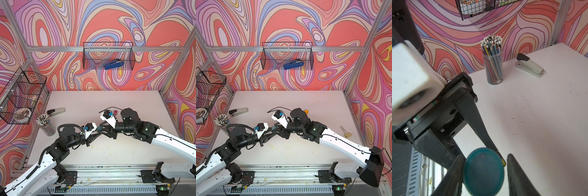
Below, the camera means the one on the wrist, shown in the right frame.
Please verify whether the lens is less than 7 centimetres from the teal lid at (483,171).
no
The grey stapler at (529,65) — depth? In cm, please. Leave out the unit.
53.4
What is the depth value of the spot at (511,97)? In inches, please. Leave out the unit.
18.9
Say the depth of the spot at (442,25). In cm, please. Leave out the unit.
49.6
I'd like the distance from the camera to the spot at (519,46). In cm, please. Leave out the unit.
68.1
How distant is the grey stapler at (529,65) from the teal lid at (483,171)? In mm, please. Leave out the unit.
526
